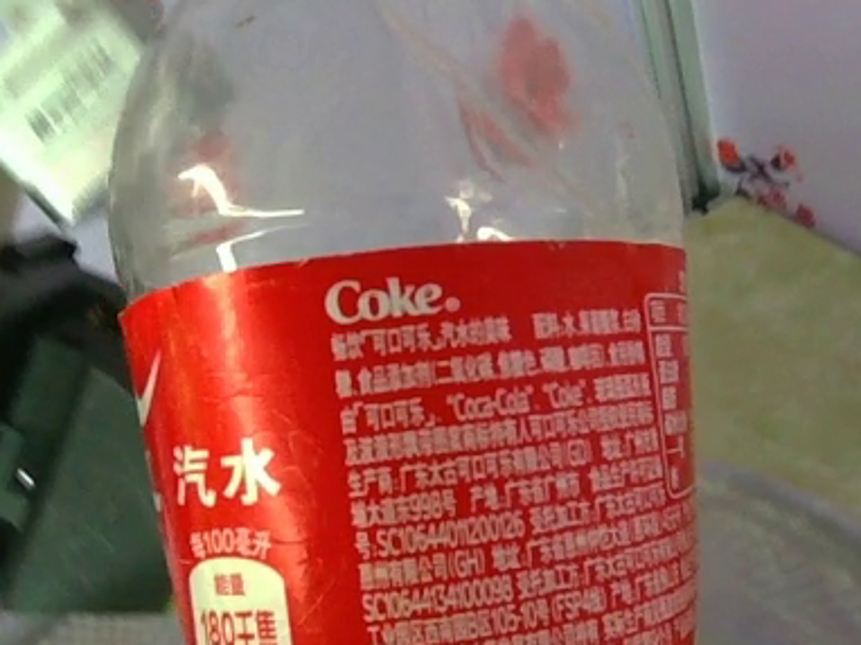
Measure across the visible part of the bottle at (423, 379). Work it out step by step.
True span ≈ 4.9 cm
Edge pixels: (136, 391), (685, 369)
Apparent span = sqrt((685 - 136)^2 + (391 - 369)^2) = 549 px
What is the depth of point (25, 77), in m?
0.155
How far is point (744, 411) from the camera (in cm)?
55.0
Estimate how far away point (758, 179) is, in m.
0.703
